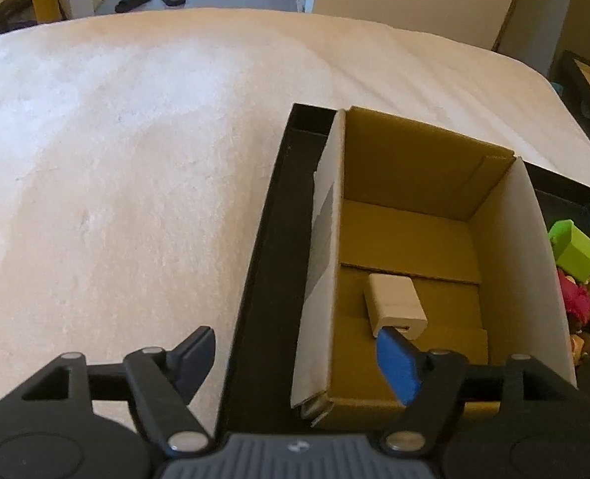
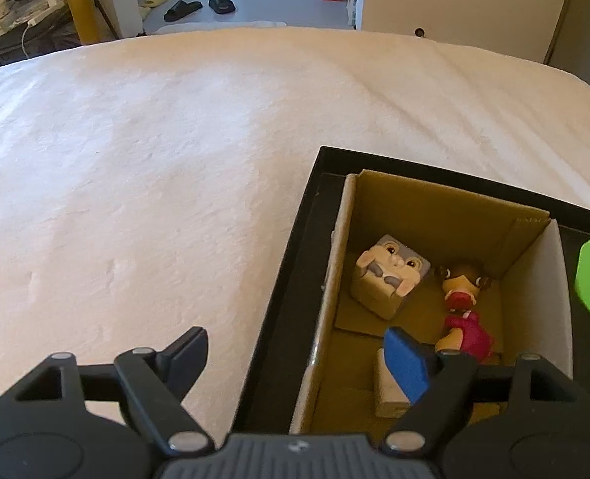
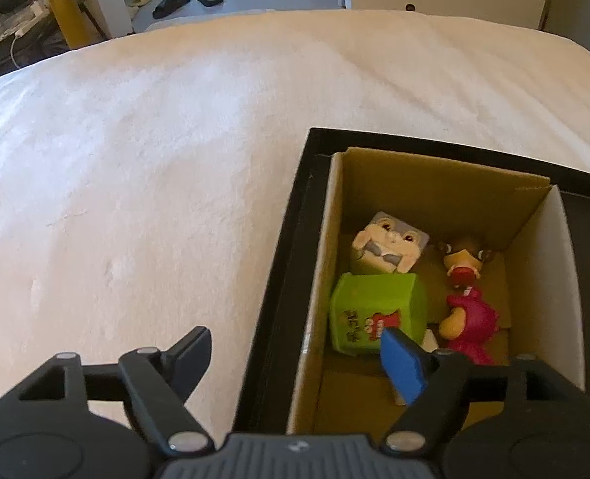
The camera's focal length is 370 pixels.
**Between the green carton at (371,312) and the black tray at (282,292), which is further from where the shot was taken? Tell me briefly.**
The black tray.

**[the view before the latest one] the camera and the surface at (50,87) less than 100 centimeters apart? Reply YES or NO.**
YES.

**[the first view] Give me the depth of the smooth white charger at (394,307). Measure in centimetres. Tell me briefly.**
Roughly 24.5 centimeters from the viewpoint.

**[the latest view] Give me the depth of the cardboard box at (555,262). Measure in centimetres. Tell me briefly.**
Depth: 19.5 centimeters.

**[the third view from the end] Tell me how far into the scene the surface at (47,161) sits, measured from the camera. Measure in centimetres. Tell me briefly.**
The camera is 33.7 centimeters from the surface at (47,161).

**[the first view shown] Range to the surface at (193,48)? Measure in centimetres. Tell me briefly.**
50.5 centimeters from the camera.

